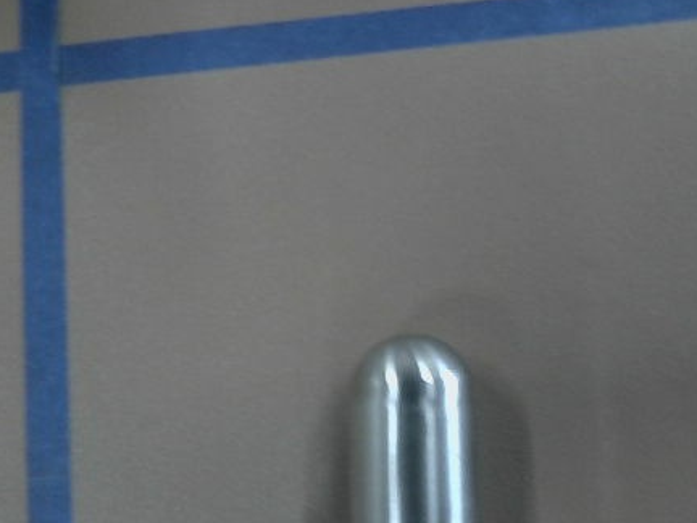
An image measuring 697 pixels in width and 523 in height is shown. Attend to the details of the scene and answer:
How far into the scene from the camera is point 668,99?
0.528 ft

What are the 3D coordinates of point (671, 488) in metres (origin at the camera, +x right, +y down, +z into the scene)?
(0.068, 0.048, 0.154)

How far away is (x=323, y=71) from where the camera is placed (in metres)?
0.172

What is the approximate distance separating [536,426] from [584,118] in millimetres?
68

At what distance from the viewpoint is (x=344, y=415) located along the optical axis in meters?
0.163

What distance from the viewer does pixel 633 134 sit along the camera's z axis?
0.529 feet

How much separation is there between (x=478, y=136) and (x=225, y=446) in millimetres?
88

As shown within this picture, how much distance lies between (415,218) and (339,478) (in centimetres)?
5.8

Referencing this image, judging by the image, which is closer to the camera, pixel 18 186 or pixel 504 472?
pixel 504 472

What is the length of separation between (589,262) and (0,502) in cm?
13.9

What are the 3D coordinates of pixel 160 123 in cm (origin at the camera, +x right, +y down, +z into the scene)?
(-4.3, -3.2, 17.5)

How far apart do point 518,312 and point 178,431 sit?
78 millimetres

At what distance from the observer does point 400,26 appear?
0.559 feet

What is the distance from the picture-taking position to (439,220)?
165mm

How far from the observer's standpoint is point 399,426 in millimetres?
151

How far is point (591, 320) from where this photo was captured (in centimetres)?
15.9

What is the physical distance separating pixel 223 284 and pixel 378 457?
51mm

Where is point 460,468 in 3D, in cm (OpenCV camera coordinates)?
(2.3, 4.2, 15.2)

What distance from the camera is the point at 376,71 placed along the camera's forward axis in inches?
6.69
